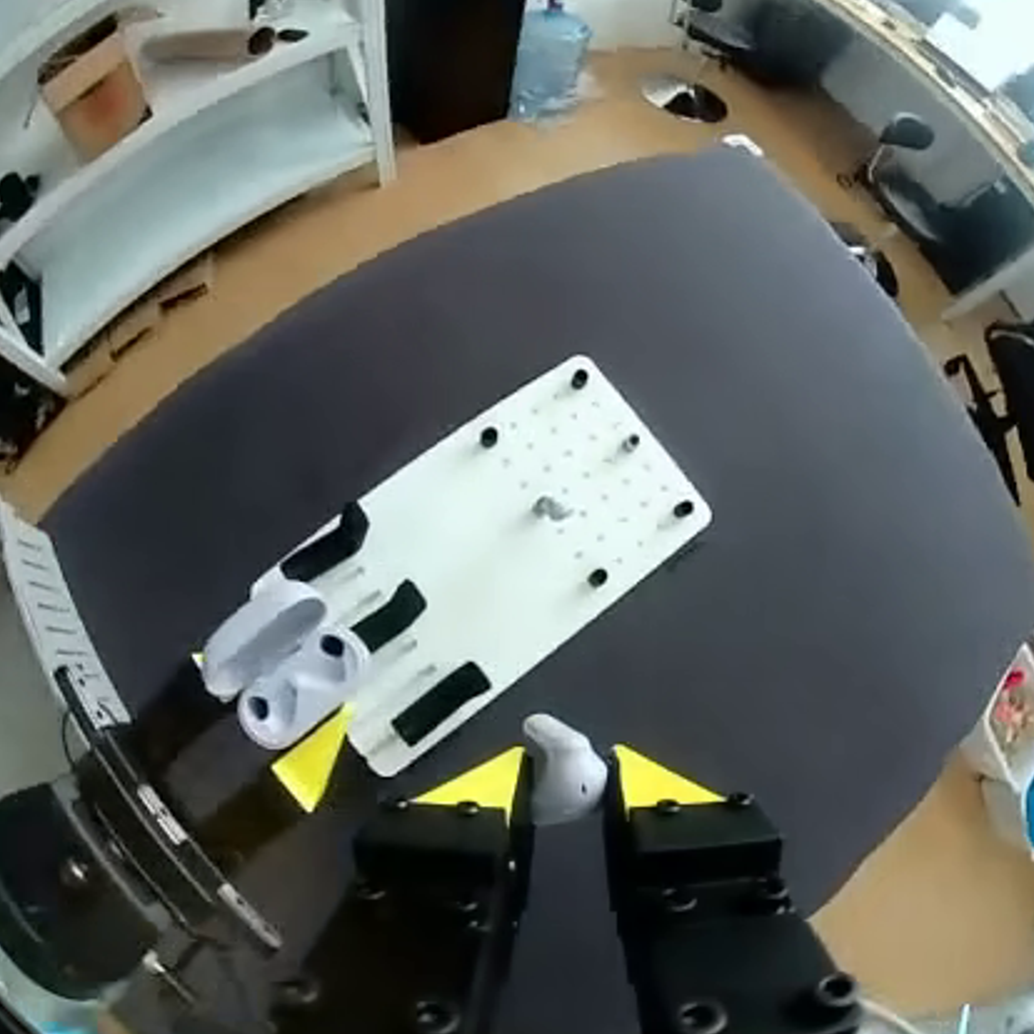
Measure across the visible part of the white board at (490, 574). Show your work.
Actual span ≈ 15.8 cm
Edge pixels: (405, 467), (551, 650)
Span in the image = √((551 - 405)² + (650 - 467)²) = 234 px
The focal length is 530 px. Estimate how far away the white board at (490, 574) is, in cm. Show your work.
Depth = focal length × actual span / span in the image = 530 × 15.8 / 234 = 35.8 cm
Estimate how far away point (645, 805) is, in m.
0.09
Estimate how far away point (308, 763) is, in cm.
15.2
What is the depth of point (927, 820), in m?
1.15
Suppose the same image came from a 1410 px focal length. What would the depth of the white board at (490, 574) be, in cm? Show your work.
Depth = focal length × actual span / span in the image = 1410 × 15.8 / 234 = 95.2 cm
